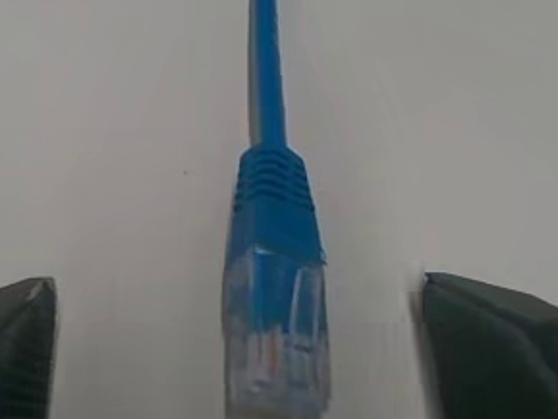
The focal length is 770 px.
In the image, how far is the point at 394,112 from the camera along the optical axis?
0.129 meters

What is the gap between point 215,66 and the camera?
137mm

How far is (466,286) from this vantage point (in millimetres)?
101

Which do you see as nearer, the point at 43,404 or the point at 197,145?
the point at 43,404

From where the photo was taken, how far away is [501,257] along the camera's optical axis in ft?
0.365

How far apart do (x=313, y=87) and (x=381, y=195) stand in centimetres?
2.5

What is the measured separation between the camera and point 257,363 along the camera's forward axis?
0.091 m

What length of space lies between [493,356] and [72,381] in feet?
0.171

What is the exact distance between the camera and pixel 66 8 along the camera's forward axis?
14.9 centimetres

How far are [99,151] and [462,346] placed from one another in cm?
6.5

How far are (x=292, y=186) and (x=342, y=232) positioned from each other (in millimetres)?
12

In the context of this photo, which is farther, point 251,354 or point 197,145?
point 197,145

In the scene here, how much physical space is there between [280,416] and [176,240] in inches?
1.25

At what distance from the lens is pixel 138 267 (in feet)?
0.360

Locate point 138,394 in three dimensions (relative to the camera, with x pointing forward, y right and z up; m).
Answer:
(0.097, -0.018, -0.024)

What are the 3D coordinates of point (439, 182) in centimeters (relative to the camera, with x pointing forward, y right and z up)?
(12.1, 2.4, 0.4)

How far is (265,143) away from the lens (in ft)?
0.399

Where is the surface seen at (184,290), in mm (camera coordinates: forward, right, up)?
(108, -14, -12)

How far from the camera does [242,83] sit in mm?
134
